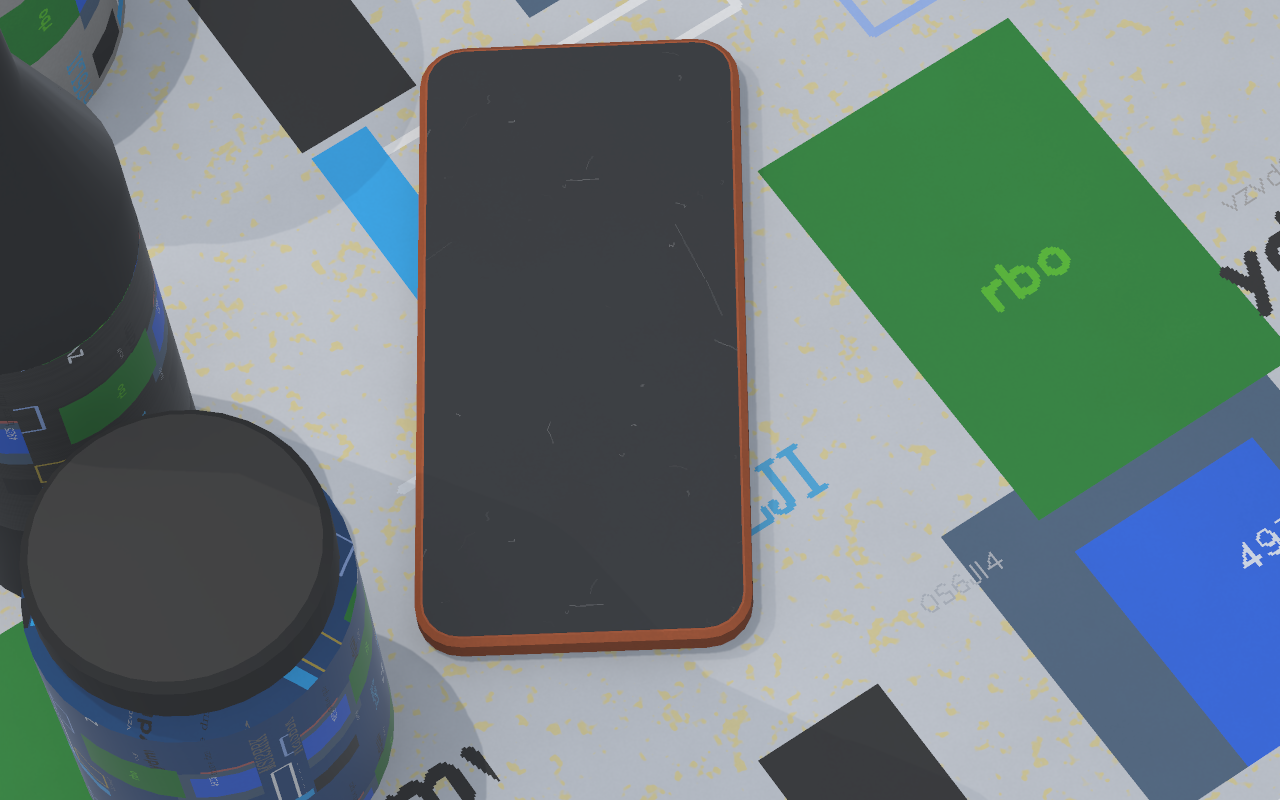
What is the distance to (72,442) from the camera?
1.017m

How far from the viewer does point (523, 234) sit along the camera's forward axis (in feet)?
3.662

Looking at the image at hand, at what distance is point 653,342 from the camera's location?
3.611ft

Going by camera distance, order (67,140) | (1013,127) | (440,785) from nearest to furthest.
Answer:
(67,140)
(440,785)
(1013,127)

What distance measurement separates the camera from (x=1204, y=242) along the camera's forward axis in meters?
1.114

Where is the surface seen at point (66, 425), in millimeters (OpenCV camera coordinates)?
(-123, 5, 1010)

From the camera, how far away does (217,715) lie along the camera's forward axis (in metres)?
0.979

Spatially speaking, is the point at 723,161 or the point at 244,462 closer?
the point at 244,462

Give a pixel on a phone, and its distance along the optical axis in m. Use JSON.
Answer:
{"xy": [581, 351], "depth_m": 1.101}

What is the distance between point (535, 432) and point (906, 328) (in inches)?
3.60

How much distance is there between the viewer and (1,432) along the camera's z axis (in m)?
1.008

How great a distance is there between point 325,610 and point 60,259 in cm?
9.1

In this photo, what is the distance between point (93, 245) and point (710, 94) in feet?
0.695

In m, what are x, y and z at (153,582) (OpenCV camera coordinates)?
(-0.101, 0.038, 0.976)

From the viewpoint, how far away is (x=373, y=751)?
1.042m

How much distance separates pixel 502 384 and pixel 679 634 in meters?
0.076

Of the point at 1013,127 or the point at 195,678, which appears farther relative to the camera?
the point at 1013,127

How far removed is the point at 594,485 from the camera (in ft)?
3.558
